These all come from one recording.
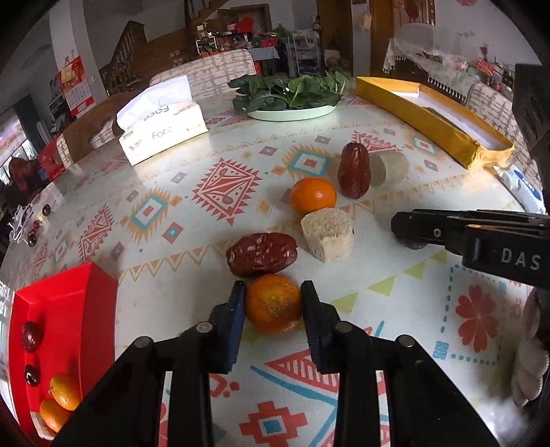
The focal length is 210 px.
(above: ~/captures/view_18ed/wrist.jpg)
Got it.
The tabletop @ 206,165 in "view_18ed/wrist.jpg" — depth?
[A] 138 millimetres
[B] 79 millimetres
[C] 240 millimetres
C
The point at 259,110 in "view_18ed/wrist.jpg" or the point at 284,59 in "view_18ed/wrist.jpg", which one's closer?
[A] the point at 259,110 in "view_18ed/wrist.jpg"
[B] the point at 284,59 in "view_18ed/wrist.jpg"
A
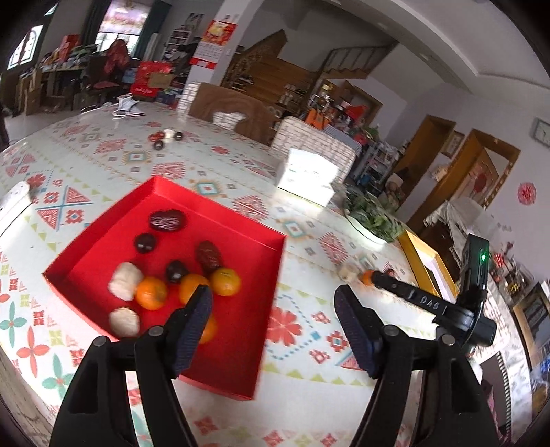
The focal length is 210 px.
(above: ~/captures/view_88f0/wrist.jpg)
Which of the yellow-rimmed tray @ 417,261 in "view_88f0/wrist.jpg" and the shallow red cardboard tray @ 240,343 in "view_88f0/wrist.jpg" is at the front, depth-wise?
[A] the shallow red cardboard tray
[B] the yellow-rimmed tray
A
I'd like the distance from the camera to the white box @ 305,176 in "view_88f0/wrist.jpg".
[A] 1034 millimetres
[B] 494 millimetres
B
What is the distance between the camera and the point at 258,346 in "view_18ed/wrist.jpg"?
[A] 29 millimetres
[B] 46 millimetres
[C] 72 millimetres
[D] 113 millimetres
D
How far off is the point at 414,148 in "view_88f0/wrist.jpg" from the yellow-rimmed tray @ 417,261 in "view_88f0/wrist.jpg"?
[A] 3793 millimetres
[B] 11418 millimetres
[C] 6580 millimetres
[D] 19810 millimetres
A
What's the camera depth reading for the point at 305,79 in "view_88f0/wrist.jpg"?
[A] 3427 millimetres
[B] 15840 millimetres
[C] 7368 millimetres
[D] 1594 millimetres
A
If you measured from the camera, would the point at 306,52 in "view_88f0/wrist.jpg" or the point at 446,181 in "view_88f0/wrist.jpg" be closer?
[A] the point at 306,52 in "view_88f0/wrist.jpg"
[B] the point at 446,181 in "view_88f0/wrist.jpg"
B
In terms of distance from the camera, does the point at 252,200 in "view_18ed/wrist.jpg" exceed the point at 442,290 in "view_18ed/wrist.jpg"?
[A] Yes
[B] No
A
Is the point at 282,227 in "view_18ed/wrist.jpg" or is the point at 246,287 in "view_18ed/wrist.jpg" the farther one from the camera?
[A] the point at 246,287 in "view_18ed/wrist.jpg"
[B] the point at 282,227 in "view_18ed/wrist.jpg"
B
